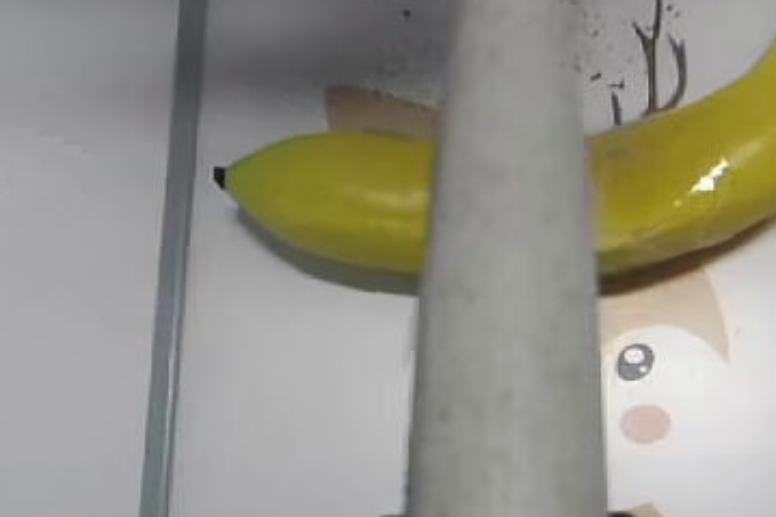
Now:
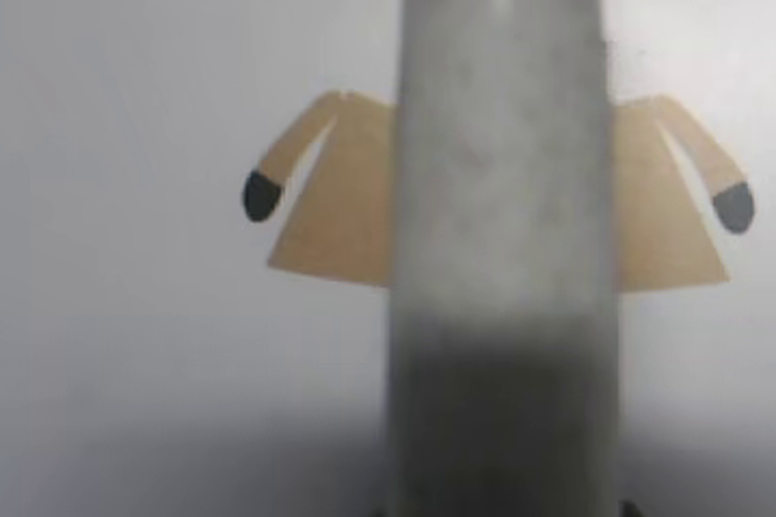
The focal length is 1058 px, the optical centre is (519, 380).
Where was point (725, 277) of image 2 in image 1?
out of view
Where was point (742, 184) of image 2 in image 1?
out of view
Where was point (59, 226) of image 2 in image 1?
out of view
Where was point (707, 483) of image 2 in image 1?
out of view
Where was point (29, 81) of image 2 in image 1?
[322, 497]
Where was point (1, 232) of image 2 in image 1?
out of view
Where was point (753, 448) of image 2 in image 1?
out of view
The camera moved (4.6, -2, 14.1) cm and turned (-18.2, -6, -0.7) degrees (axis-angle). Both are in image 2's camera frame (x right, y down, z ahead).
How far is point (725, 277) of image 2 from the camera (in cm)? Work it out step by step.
In image 1: out of view, so can't triangulate
Depth ~ 13.9 cm
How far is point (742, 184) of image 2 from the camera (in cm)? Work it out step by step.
In image 1: out of view, so can't triangulate
Depth ~ 13.7 cm
